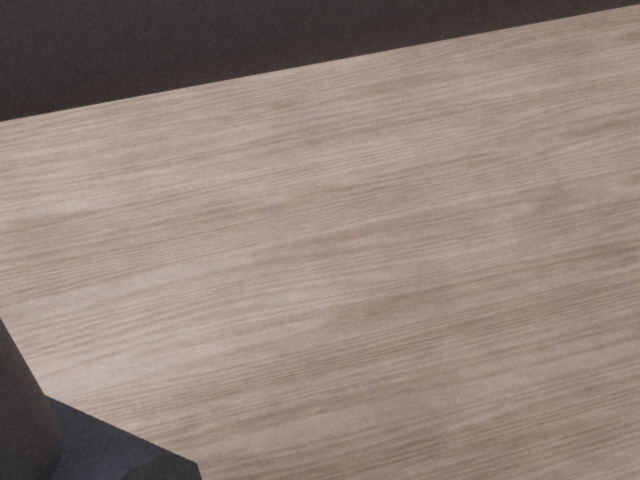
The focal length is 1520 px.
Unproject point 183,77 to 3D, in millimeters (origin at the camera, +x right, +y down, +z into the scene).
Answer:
(-32, -38, 354)

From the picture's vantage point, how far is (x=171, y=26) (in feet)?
1.094

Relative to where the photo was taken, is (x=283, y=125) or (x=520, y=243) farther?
(x=283, y=125)

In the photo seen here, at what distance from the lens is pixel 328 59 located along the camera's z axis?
383 millimetres

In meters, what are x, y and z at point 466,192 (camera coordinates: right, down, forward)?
(0.076, -0.025, 0.788)

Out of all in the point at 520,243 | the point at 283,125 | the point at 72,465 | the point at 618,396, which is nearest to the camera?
the point at 72,465

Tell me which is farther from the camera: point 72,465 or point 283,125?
point 283,125

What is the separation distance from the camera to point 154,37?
33.3 cm

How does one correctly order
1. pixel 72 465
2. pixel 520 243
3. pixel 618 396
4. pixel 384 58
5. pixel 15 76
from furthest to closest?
pixel 384 58 → pixel 520 243 → pixel 618 396 → pixel 72 465 → pixel 15 76

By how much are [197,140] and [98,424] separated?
0.381 m

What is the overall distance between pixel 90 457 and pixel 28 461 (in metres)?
0.026

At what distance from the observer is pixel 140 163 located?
0.808 meters

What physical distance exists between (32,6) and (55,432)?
0.168m

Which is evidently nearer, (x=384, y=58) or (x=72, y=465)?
(x=72, y=465)

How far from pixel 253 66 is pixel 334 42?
0.022 metres

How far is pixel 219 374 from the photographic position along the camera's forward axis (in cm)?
67.7

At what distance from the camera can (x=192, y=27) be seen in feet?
1.107

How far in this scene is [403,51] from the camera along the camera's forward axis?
901 mm

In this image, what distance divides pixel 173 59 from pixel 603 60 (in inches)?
23.27

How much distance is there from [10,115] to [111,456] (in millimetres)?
141

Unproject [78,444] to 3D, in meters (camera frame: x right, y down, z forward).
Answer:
(-0.071, 0.060, 0.444)

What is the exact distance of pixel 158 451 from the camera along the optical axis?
45.2 centimetres

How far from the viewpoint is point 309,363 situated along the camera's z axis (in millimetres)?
683
